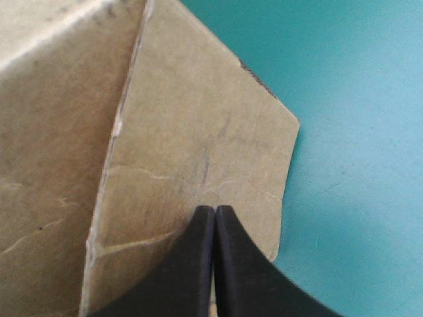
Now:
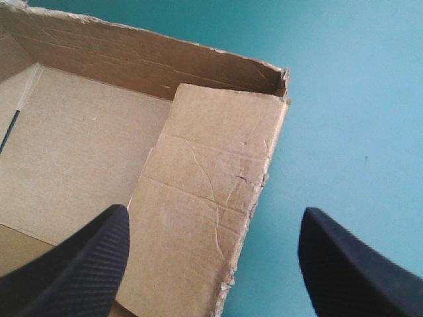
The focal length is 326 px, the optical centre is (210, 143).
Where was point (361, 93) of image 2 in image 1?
out of view
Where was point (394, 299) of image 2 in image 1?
on the gripper
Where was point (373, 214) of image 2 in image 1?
out of view
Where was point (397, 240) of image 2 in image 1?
out of view
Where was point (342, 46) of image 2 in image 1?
out of view
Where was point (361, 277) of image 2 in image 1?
on the gripper
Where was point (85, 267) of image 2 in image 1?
on the gripper
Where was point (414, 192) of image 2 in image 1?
out of view
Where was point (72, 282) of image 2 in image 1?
on the gripper
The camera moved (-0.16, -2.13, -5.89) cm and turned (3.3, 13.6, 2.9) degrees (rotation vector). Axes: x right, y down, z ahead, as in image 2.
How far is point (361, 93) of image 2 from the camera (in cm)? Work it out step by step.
Same point in image 1: out of view, so can't triangulate
Estimated depth ≈ 32.7 cm
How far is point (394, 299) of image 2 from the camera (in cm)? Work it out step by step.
Same point in image 1: it moves with the camera, so can't triangulate
Estimated depth ≈ 6.6 cm
